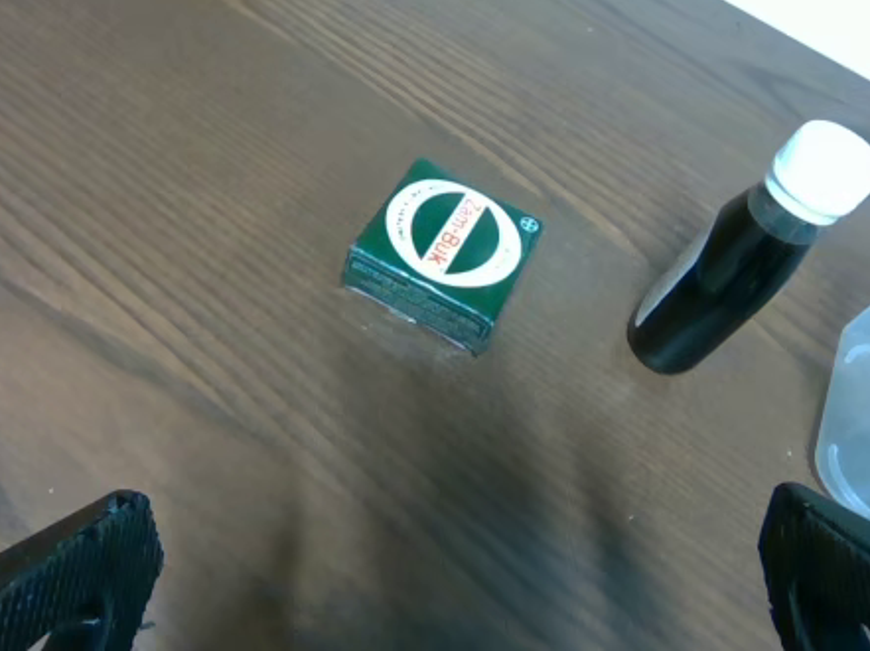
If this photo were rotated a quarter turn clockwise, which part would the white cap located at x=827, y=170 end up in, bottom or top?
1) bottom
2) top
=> 1)
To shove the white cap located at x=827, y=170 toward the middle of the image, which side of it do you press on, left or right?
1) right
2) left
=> 1)
